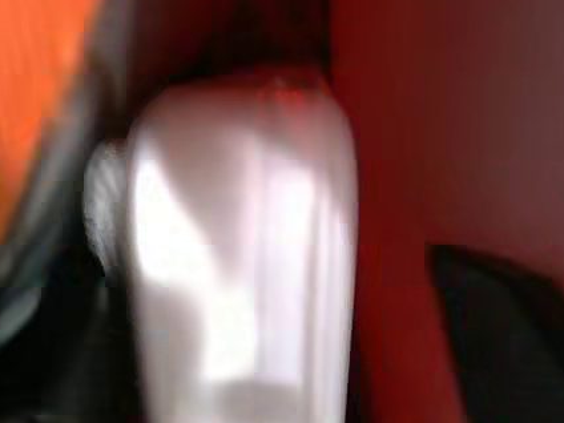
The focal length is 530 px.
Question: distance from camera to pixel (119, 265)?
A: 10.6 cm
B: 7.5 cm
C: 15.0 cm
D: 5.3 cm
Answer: B

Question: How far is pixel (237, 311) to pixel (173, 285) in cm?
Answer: 1.1 cm

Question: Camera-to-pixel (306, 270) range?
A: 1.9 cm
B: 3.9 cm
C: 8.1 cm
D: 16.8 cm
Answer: C

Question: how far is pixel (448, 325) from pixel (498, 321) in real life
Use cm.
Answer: 1.1 cm

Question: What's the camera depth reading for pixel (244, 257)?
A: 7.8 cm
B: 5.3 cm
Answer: A

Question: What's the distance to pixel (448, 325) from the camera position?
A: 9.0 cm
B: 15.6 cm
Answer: A

